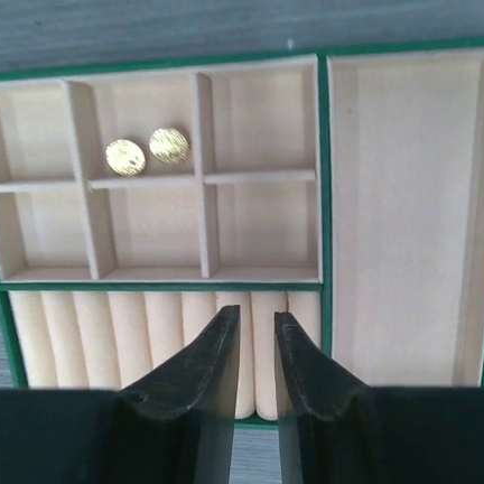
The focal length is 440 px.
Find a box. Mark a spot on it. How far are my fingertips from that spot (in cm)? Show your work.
Where the fingertips would meet: pixel (254, 321), depth ≈ 14.9 cm
Box: pixel (340, 196), depth ≈ 18.1 cm
Ahead = object depth - fingertip depth = 18.1 - 14.9 = 3.2 cm
Right of the fingertips ≈ 3.5 cm
Down from the fingertips ≈ -4.8 cm
Distance = sqrt(ahead^2 + right^2 + down^2) = sqrt(3.2^2 + 3.5^2 + (-4.8)^2) = 6.7 cm
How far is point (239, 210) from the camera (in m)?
0.187
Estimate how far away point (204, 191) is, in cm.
17.7
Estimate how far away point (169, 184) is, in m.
0.178
